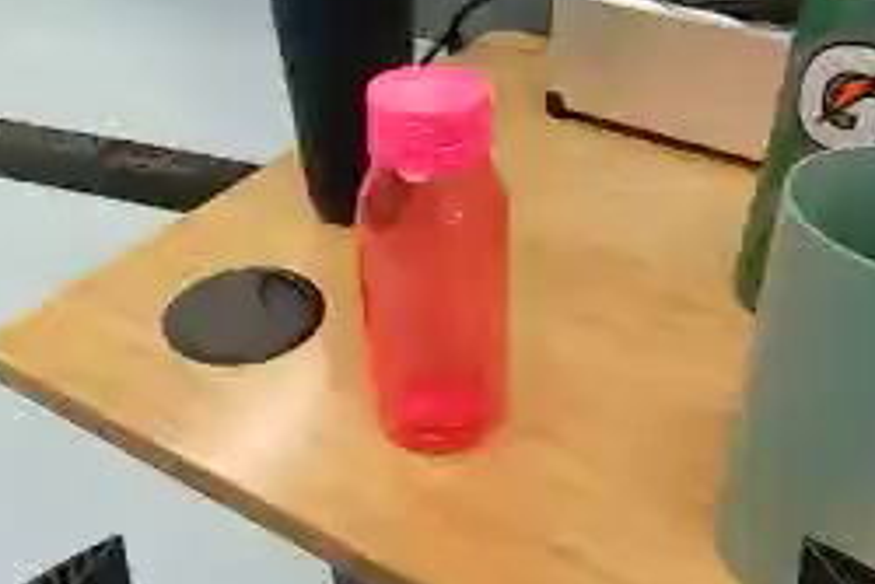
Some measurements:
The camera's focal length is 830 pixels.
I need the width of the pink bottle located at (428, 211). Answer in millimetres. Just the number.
60
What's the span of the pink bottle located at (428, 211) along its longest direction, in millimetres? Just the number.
169
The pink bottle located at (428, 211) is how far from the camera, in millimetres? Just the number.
322
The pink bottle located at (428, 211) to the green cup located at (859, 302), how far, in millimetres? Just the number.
157
